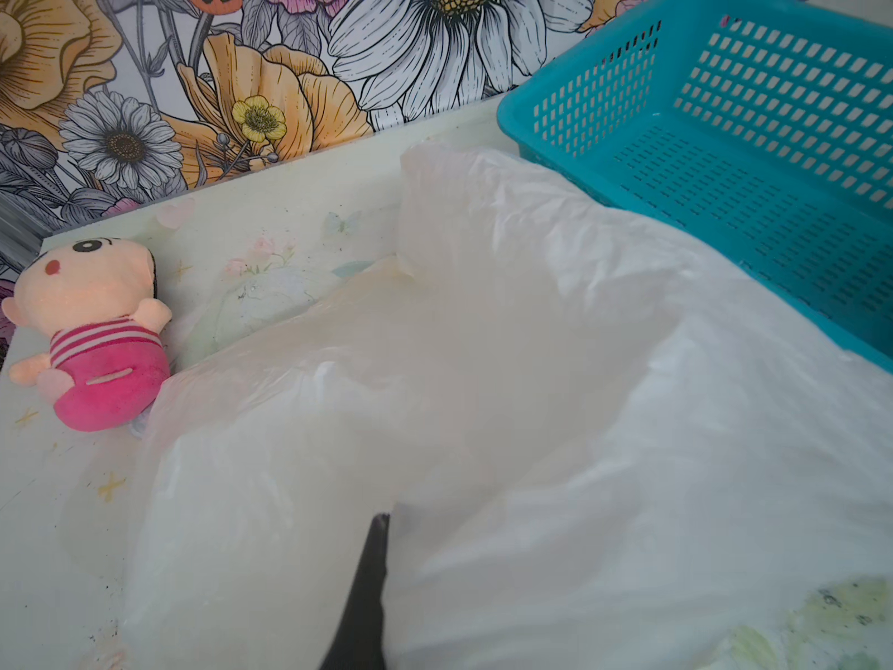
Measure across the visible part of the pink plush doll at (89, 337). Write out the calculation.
True size ~ 16.2 cm
Edge pixels: (79, 241), (99, 430)
Size in the image = sqrt((99 - 79)**2 + (430 - 241)**2) = 190 px
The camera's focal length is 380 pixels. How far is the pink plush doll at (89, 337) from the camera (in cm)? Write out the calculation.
Depth = focal length * true size / size in the image = 380 * 16.2 / 190 = 32.4 cm
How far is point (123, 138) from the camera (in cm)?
45.6
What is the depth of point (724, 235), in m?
0.35
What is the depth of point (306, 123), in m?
0.49
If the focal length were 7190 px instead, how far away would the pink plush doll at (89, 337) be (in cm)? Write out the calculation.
Depth = focal length * true size / size in the image = 7190 * 16.2 / 190 = 613.0 cm
